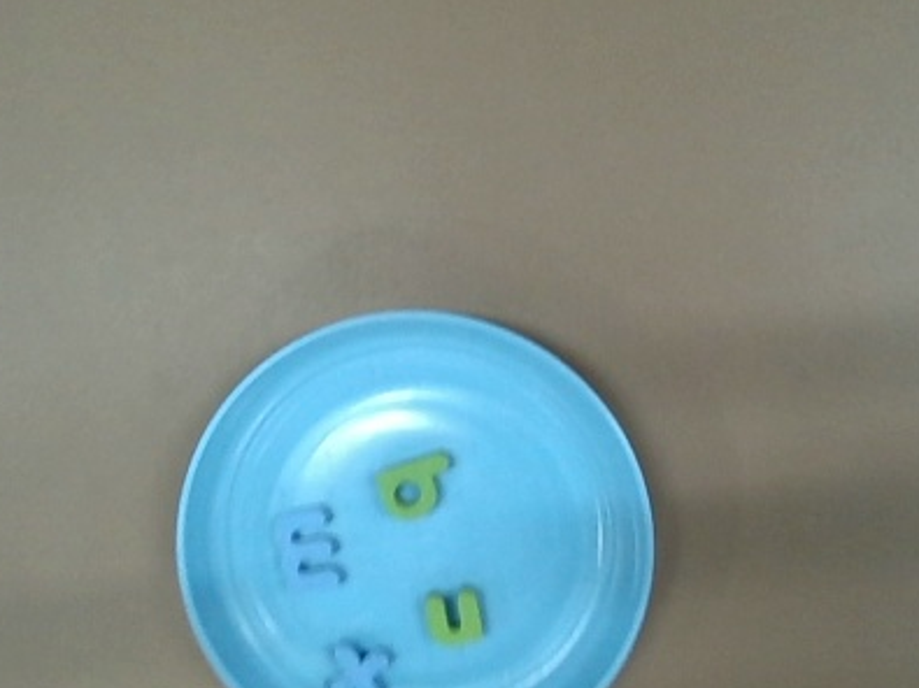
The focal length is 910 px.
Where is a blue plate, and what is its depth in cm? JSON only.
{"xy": [417, 517], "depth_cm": 39.7}
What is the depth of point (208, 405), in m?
0.398
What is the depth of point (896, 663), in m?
0.411
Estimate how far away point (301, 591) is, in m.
0.398
